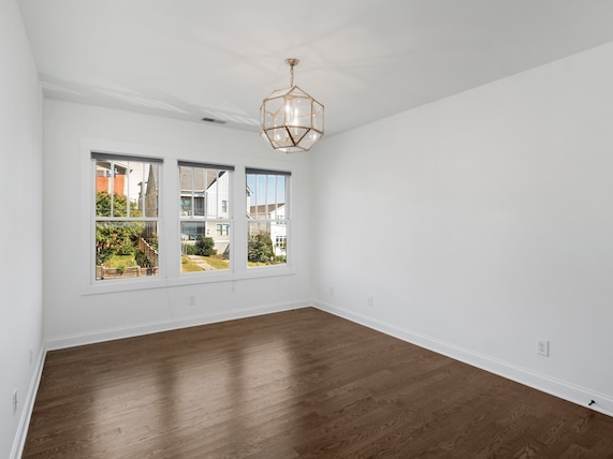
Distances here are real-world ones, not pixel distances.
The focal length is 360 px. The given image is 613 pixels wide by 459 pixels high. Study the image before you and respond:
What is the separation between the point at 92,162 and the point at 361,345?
373 cm

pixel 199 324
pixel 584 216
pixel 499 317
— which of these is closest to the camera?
pixel 584 216

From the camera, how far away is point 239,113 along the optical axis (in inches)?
172

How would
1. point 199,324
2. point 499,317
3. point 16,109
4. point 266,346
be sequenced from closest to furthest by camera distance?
1. point 16,109
2. point 499,317
3. point 266,346
4. point 199,324

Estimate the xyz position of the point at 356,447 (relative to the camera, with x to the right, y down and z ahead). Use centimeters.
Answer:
(31, 136, 227)

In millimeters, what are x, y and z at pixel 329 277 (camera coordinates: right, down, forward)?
(344, 731, 5563)

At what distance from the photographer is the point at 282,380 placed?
10.5ft

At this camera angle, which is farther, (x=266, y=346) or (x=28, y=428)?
(x=266, y=346)

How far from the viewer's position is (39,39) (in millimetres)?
2665

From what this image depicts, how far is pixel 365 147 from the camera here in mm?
4876

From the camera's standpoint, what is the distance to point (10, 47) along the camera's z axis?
2032mm

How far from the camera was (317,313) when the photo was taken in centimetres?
543

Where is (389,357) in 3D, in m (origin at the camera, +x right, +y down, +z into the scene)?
(0.85, 1.32, 3.74)

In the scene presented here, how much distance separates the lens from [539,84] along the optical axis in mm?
3081

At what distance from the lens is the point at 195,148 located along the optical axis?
15.7ft

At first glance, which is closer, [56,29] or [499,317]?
[56,29]

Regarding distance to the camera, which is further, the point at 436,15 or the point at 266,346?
the point at 266,346

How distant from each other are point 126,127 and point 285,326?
314 cm

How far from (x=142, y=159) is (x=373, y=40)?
317 cm

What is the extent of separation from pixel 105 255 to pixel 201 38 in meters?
2.93

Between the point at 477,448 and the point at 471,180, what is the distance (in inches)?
93.5

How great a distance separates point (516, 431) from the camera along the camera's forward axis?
2463 mm

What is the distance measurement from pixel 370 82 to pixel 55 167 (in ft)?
11.3
